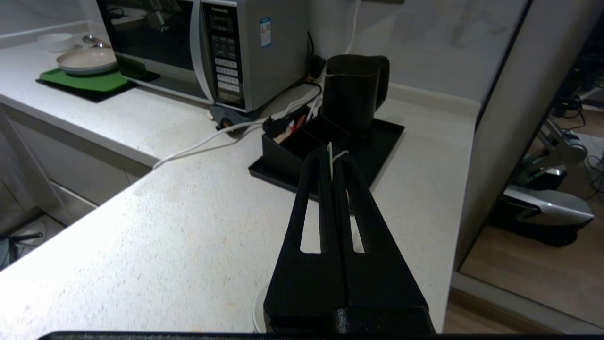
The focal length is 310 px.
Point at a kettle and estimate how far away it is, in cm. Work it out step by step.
Position in the image: (355, 89)
Edges: (350, 133), (359, 55)
Size in pixels = sqrt((359 - 350)^2 + (133 - 55)^2) = 79 px
Real size ≈ 17.3 cm
Distance from the camera = focal length * real size / size in pixels = 310 * 17.3 / 79 = 67.9 cm
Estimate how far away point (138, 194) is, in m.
0.59
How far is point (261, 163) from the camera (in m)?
0.65
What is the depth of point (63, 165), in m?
1.07
